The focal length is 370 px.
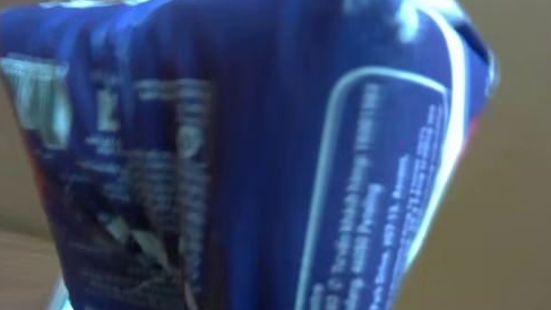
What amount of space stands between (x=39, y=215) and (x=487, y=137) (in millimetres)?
531

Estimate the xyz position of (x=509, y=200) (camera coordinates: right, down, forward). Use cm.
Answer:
(29.3, 5.7, 45.1)

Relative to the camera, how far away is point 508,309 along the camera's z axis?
58.4cm

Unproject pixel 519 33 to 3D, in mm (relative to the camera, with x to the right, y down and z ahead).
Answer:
(215, -107, 319)

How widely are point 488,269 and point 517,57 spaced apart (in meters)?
0.339

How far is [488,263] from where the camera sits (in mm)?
523

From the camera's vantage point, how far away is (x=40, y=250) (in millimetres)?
423

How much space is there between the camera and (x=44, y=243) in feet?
1.413

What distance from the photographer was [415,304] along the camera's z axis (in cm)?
57.7

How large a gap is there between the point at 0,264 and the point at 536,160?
0.603 m

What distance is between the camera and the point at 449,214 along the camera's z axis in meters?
0.467

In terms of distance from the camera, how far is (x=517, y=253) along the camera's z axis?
0.511 metres

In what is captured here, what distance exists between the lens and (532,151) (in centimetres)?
39.9

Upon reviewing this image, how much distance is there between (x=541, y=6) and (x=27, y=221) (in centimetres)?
58.0

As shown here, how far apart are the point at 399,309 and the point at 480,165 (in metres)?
0.292

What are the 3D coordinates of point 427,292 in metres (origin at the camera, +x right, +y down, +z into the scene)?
(0.235, 0.213, 0.560)

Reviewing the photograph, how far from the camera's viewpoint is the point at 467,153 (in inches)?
15.91

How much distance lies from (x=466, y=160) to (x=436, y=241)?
14.0 centimetres

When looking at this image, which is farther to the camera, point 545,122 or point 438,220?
point 438,220
